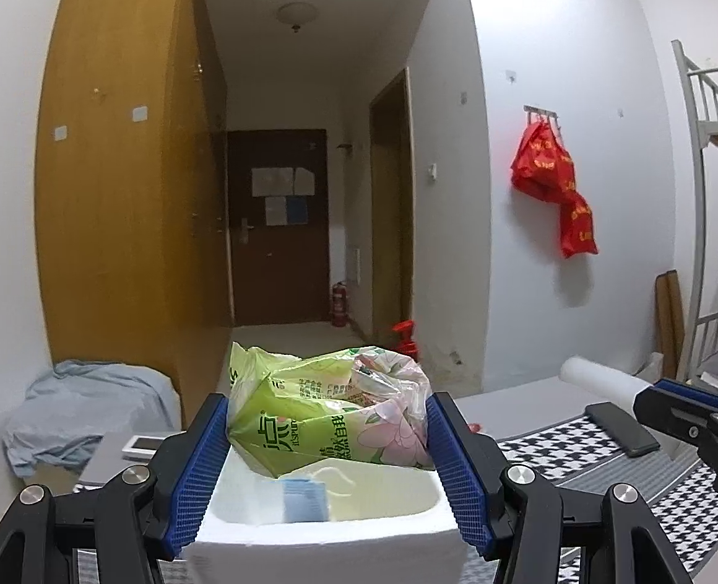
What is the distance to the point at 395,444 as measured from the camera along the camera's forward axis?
0.355ft

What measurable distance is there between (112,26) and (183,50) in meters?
0.400

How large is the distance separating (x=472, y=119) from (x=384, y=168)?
139.5cm

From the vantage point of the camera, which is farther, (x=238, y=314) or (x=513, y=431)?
(x=238, y=314)

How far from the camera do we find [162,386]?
1.275m

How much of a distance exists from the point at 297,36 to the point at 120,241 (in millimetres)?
2291

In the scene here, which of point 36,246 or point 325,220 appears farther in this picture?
point 325,220

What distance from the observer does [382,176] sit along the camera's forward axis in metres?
2.884

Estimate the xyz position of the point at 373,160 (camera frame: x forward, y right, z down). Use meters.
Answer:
(2.883, 0.126, -1.036)

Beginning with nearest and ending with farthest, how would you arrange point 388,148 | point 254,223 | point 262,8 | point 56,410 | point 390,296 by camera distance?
point 56,410, point 262,8, point 388,148, point 390,296, point 254,223

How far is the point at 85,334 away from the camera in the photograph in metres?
1.248

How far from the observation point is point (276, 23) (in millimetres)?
2256

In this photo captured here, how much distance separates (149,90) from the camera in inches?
45.54

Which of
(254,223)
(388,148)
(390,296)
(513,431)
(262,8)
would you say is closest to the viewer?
(513,431)

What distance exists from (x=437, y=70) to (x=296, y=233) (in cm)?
249.9

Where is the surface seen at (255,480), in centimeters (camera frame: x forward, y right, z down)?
(32.2, -9.6, 18.0)

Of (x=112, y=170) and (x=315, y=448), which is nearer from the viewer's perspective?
(x=315, y=448)

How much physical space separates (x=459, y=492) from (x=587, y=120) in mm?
2061

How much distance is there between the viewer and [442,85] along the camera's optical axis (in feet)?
5.649

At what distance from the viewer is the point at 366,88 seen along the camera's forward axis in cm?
289.6

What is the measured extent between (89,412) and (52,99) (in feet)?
4.138

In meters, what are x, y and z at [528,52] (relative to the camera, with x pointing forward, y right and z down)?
(1.396, 0.816, -1.108)

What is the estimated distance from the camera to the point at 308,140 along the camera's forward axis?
12.406 feet
